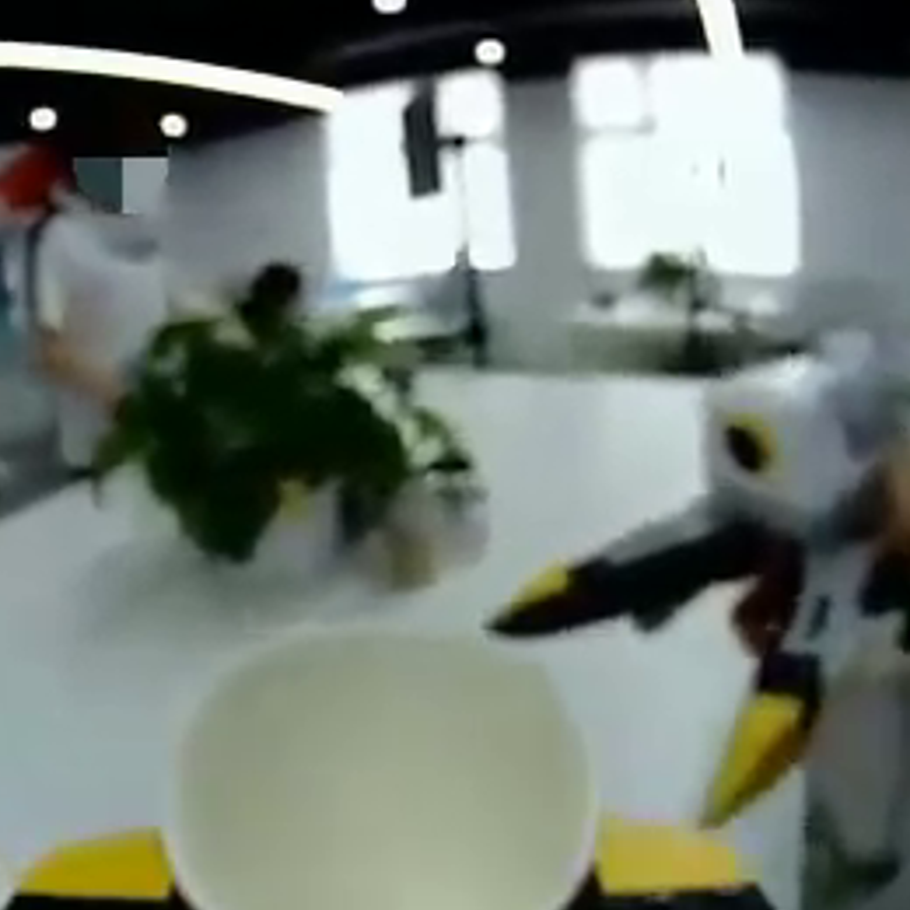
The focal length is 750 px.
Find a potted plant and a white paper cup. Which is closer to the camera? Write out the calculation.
Potted plant: pixel (243, 428), depth ≈ 69.5 cm
White paper cup: pixel (383, 813), depth ≈ 12.5 cm
Comparison: 12.5 < 69.5
Closer: white paper cup
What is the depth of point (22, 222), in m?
5.355
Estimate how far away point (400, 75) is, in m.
5.363
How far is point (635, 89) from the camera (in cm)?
458.6
